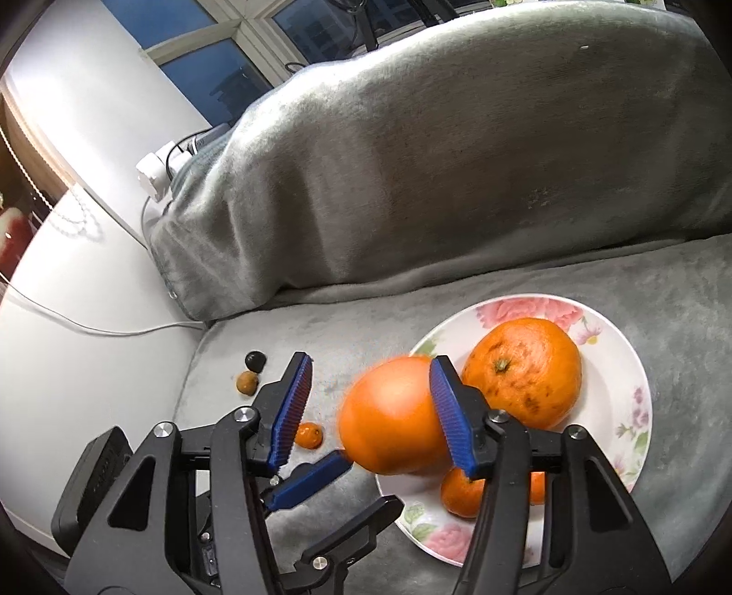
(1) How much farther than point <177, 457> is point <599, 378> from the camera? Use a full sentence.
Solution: The camera's distance to point <599, 378> is greater than its distance to point <177, 457> by 70 millimeters.
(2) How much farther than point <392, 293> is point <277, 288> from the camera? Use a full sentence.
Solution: The camera's distance to point <277, 288> is greater than its distance to point <392, 293> by 64 millimeters.
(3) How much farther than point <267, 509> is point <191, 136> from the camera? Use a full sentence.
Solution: The camera's distance to point <191, 136> is greater than its distance to point <267, 509> by 142 millimeters.
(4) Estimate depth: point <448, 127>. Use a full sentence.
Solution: From the viewpoint of this photo, point <448, 127> is 139 millimeters away.
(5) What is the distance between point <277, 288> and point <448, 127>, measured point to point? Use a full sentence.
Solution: Between point <277, 288> and point <448, 127>, the distance is 282 millimeters.
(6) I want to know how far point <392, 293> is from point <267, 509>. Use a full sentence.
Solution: The distance of point <392, 293> from point <267, 509> is about 225 millimeters.
